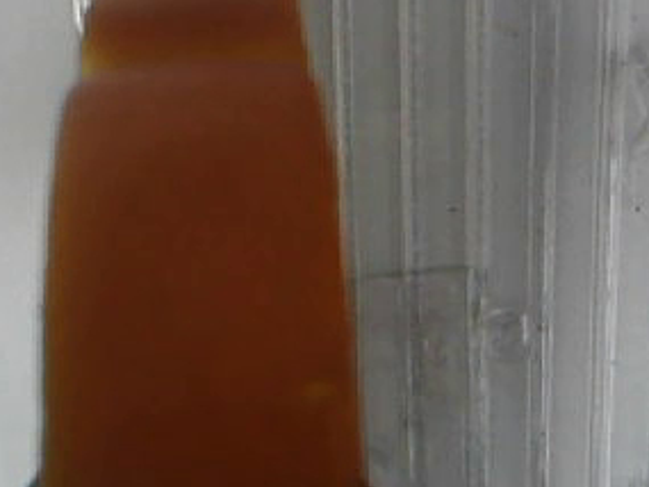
measured depth of point (374, 55) (millimetres): 192
point (251, 467) / point (133, 360) distance (millimetres): 9
measured depth of point (381, 331) (millimetres): 207
camera depth of point (133, 360) (millimetres): 64
camera-nearest of point (465, 128) and point (62, 415): point (62, 415)
foreground pick, point (251, 467) vs point (388, 310): point (251, 467)
